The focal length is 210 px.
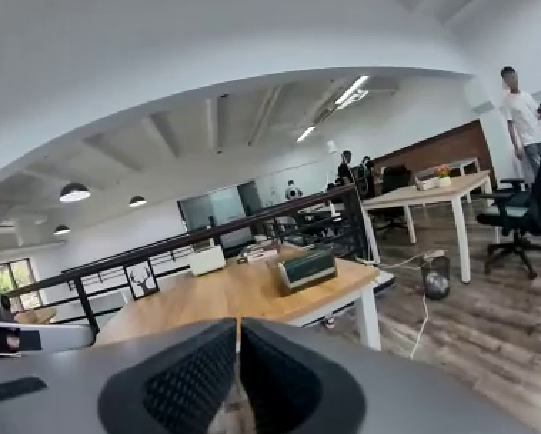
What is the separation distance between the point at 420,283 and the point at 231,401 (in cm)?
179.8

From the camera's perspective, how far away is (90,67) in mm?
1356

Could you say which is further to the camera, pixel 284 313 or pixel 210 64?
pixel 210 64

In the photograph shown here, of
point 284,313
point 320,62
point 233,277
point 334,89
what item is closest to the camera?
point 284,313

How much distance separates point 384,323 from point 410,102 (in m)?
4.897

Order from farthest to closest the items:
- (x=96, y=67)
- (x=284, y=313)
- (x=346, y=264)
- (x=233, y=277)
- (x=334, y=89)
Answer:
1. (x=334, y=89)
2. (x=96, y=67)
3. (x=233, y=277)
4. (x=346, y=264)
5. (x=284, y=313)

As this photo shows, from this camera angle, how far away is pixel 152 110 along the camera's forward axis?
64.39 inches

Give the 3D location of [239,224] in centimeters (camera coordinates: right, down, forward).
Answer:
(-24.9, 6.4, 171.4)

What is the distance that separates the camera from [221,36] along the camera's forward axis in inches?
66.63

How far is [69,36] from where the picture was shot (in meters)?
1.234

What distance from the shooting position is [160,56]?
1539mm

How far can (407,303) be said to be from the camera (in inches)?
62.22

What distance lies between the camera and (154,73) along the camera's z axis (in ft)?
5.003

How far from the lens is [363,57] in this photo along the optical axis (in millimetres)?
2076

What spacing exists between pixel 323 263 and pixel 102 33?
2785mm

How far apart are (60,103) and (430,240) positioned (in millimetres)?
4472

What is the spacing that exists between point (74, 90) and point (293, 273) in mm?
2380

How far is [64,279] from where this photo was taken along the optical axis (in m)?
1.298

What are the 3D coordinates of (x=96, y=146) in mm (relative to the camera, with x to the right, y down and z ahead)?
(-3987, -1658, 3884)

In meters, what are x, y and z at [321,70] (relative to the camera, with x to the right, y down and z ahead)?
(0.562, -1.471, 1.949)

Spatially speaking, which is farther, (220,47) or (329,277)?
(220,47)

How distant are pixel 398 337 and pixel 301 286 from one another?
109.1 cm

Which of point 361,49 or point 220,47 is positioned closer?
point 220,47
